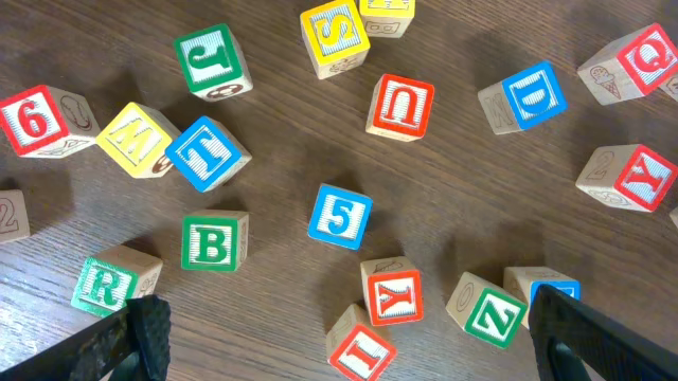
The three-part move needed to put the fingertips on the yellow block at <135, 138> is 0.109 meters to the left, 0.017 meters up and 0.106 meters forward.
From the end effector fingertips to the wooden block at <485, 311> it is 0.140 meters.
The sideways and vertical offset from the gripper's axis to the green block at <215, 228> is 0.067 meters to the left and 0.029 meters down.
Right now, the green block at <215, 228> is 0.116 meters from the gripper tips.
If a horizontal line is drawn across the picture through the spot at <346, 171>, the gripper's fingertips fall below it.
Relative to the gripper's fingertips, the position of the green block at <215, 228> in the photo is higher.
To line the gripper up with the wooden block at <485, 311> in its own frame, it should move 0.086 meters to the right and 0.079 meters down.
